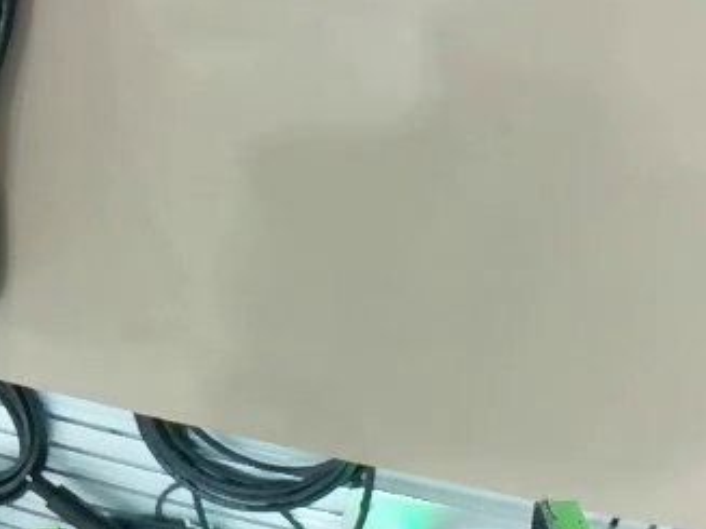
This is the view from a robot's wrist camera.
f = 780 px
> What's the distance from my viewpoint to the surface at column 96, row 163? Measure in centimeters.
Approx. 30.6 cm
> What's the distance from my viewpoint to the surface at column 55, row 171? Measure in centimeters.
Approx. 31.1 cm
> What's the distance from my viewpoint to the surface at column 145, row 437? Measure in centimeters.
Approx. 54.9 cm
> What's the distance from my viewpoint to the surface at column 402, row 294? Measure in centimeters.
Approx. 31.1 cm
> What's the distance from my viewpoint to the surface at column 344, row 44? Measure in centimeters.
Approx. 27.1 cm
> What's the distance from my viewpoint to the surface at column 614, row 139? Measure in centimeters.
Approx. 26.9 cm
